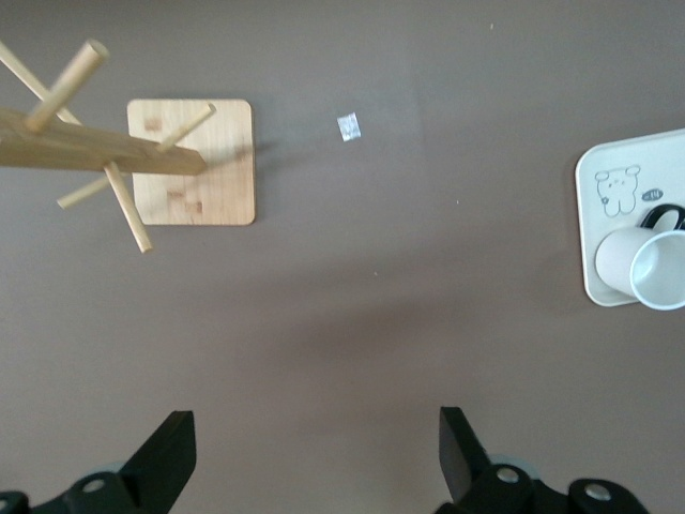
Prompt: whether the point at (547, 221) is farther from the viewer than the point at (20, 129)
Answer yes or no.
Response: yes

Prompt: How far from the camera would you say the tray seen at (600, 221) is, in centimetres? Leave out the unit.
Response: 55.5

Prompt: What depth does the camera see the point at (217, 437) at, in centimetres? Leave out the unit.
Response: 62.2

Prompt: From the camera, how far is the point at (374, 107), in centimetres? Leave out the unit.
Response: 53.4

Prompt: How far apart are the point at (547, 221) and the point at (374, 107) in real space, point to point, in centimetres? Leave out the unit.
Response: 27.7

